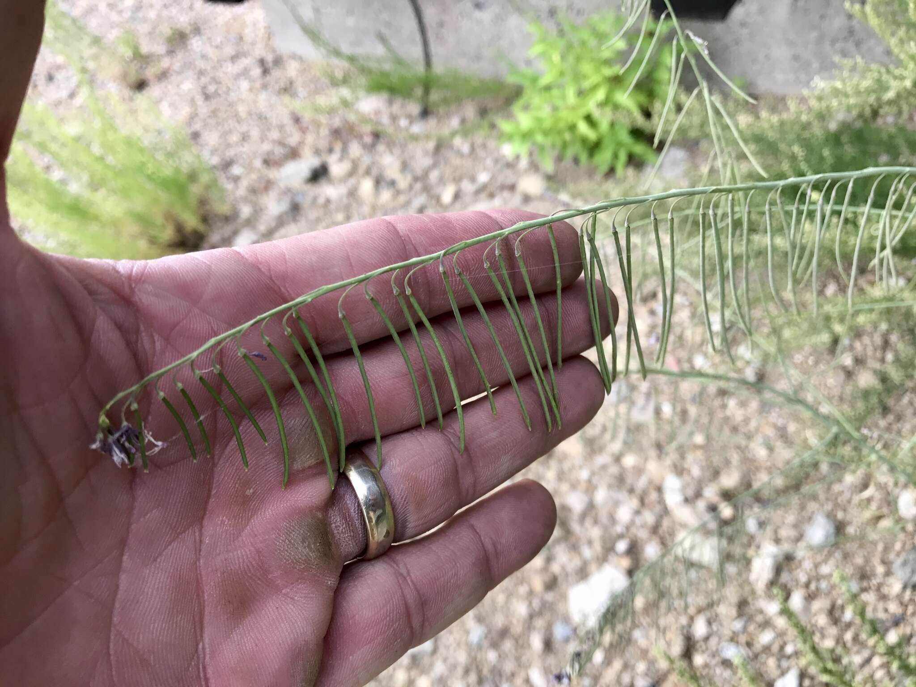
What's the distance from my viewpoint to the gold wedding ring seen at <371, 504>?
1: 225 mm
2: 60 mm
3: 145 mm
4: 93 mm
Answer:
1
